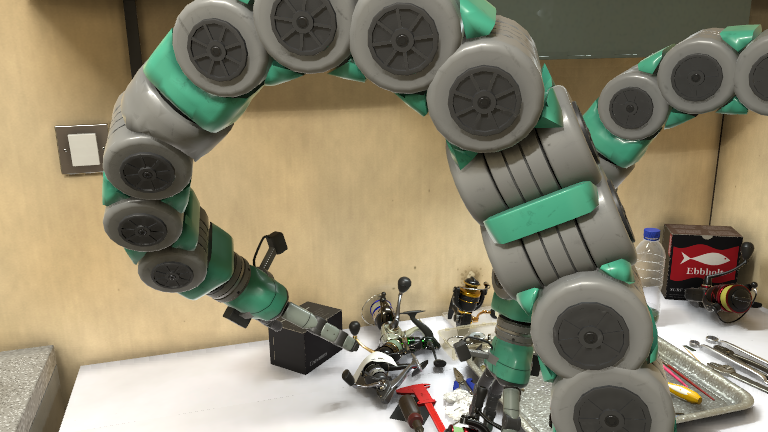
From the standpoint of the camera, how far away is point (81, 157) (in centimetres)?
111.0

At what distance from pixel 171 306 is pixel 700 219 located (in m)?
1.239

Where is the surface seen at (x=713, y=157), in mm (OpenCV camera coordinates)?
(786, -140, 1521)

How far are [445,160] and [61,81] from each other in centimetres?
72.7

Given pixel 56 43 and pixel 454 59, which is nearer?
pixel 454 59

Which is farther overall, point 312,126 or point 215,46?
point 312,126

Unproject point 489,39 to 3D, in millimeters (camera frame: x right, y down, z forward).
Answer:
(77, -128, 463)

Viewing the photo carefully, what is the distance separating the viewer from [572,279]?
52.3 centimetres

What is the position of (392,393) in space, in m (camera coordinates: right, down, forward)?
(0.014, 0.298, 1.068)

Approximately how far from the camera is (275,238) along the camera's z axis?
0.800 metres

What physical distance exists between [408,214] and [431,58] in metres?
0.870

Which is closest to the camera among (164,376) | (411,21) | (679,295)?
(411,21)

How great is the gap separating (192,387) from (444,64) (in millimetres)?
869

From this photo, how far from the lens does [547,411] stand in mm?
1037

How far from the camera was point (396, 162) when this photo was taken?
4.245 feet

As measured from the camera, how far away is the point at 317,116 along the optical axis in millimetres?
1225

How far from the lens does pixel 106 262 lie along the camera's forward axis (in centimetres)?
118.0

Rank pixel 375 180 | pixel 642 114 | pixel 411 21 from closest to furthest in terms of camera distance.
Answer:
1. pixel 411 21
2. pixel 642 114
3. pixel 375 180

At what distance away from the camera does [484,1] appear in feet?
1.679

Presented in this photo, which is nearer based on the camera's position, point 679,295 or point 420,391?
point 420,391

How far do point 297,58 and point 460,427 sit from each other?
2.025 ft

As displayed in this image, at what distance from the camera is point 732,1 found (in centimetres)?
113.8

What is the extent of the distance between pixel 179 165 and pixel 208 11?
0.149 metres
